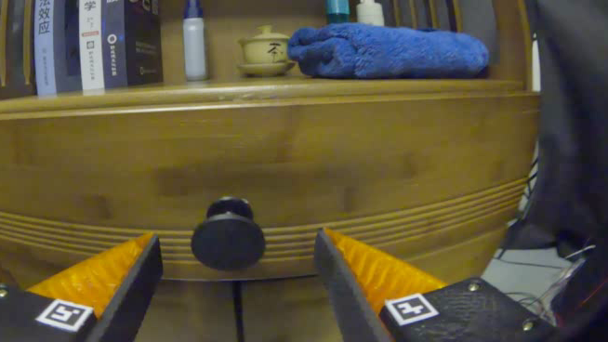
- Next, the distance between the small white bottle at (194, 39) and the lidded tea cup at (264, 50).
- 10.4cm
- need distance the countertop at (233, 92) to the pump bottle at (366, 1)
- 38.7cm
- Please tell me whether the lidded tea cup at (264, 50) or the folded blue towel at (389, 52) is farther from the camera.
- the lidded tea cup
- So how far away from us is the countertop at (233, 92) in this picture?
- 17.1cm
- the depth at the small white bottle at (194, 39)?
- 37.1cm
